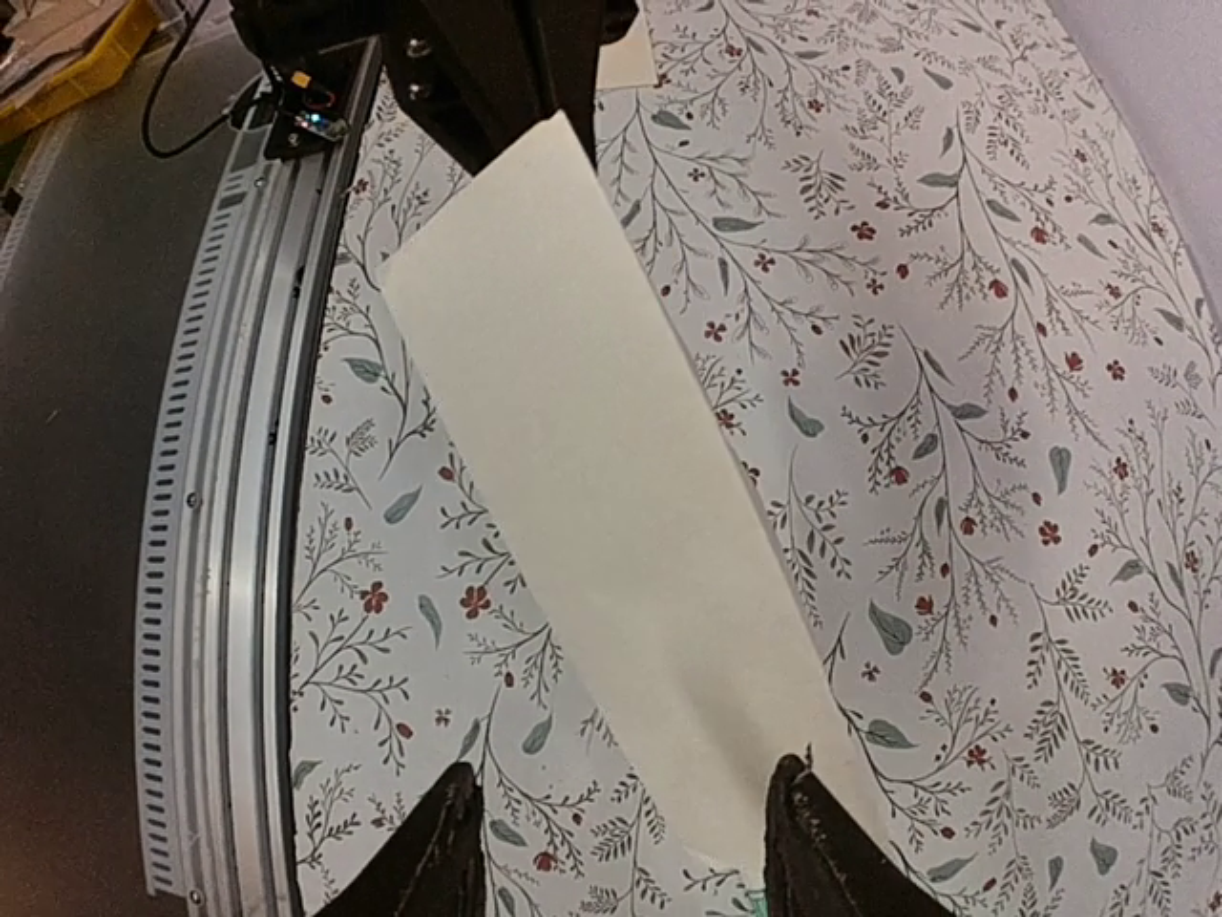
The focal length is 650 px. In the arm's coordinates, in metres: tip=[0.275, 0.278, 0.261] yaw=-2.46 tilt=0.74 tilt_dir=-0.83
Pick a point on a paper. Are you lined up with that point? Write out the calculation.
Paper: at (548, 354)
Going straight down, the gripper lands at: (635, 737)
Offset right in the image ≈ -0.012 m
Offset up in the image ≈ 0.078 m
Image right, in the arm's axes = (cos(yaw), sin(yaw)) = (cos(-2.46), sin(-2.46)) = (-0.777, -0.630)
Image up, in the arm's axes = (-sin(yaw), cos(yaw)) = (0.630, -0.777)
Move = offset right · image right + offset up · image up = -0.012 · (-0.777, -0.630) + 0.078 · (0.630, -0.777) = (0.058, -0.053) m
New position = tip + move = (0.275, 0.278) + (0.058, -0.053) = (0.333, 0.225) m
Length of the move = √(0.058² + (-0.053)²) = 0.079 m
Lined up (within 0.02 m)? 0.079 ≥ 0.02, so no
